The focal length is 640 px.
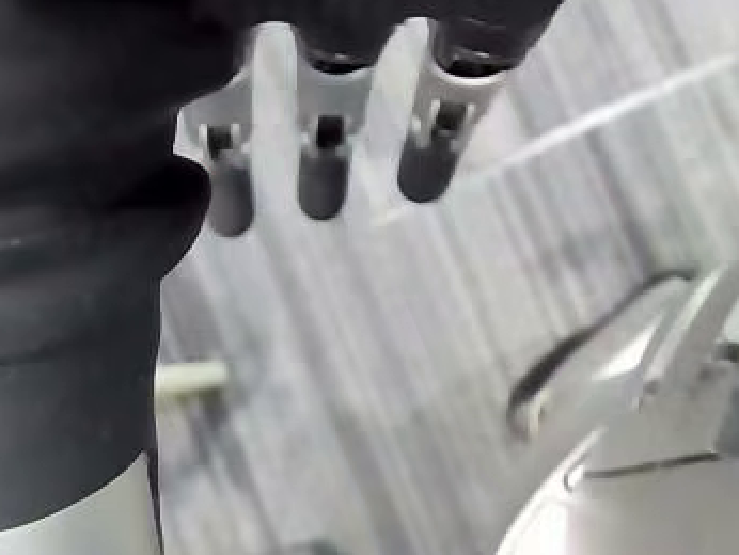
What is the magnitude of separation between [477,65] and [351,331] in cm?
55.1

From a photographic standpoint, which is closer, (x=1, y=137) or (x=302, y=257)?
(x=1, y=137)

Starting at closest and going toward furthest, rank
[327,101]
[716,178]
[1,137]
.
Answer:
[1,137]
[327,101]
[716,178]

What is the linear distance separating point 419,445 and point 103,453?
616 millimetres

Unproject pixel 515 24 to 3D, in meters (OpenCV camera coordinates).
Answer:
(0.023, -0.040, 0.105)

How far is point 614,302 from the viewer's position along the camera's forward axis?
61.0cm

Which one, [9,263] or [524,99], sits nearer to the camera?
[9,263]

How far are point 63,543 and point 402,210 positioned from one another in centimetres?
59.8

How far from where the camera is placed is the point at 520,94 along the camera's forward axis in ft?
2.037

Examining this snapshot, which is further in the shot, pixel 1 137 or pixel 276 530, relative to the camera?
pixel 276 530

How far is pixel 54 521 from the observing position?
59 millimetres

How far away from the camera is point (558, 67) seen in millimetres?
613

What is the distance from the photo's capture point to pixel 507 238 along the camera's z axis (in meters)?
0.629

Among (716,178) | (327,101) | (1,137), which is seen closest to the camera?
(1,137)

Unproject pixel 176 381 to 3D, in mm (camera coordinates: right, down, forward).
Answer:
(-194, 104, 630)

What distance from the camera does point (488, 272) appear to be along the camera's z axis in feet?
2.080

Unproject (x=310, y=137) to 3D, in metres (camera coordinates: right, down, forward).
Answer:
(-0.014, -0.034, 0.156)

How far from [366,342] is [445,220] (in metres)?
0.147

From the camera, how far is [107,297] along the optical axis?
0.185 feet

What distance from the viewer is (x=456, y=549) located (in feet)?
2.129

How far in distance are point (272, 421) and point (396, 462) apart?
13.9 cm

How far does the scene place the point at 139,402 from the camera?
0.066 meters

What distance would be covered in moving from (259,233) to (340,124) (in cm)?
54.2
